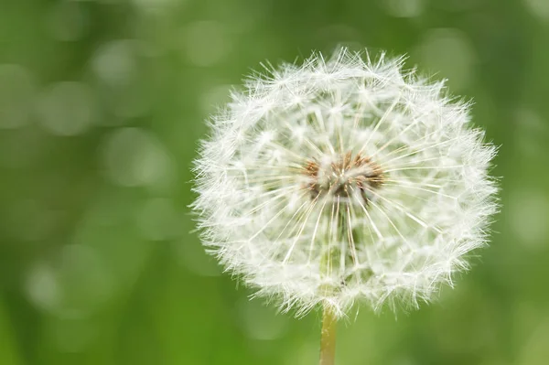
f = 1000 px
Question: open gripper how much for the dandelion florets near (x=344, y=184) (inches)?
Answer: 1.9 inches

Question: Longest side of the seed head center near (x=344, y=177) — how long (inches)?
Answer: 0.5 inches

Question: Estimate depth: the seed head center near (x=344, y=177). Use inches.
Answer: 6.2 inches

